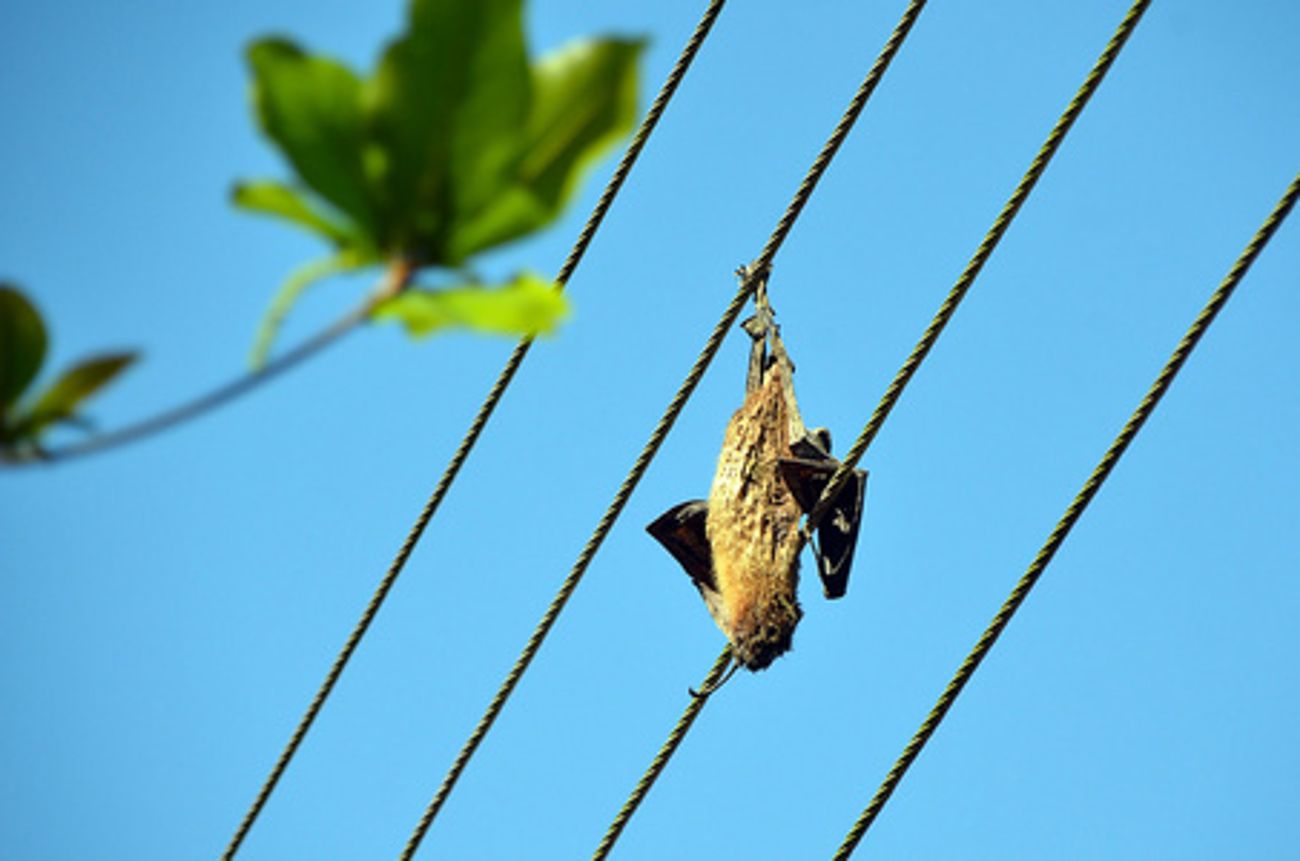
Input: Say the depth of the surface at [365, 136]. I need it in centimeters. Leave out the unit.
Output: 95
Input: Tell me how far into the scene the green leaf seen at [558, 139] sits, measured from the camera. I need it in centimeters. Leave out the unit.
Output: 95
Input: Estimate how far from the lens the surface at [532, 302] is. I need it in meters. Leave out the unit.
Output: 0.95
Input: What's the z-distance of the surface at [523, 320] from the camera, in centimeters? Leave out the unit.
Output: 95
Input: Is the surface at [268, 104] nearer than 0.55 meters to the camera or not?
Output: No.
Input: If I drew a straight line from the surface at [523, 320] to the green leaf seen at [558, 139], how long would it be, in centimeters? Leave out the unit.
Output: 7
